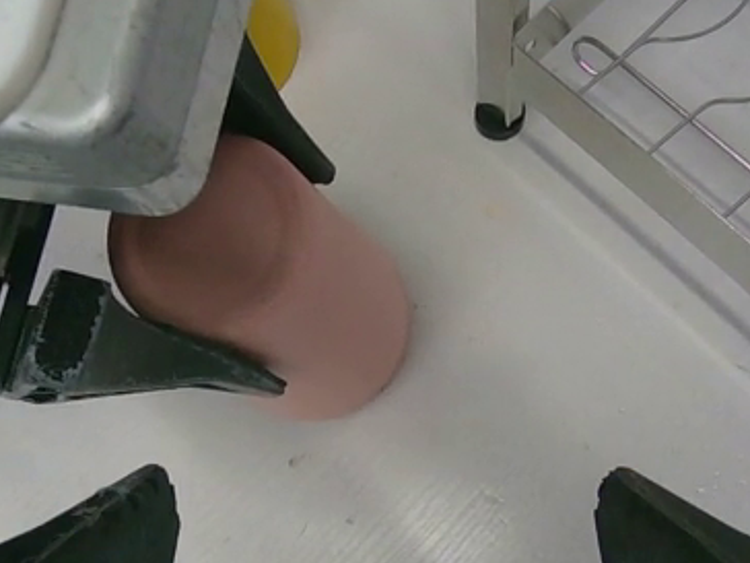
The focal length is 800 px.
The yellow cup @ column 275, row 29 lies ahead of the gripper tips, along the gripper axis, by 11 inches.
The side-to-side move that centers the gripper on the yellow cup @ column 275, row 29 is 2 inches to the left.
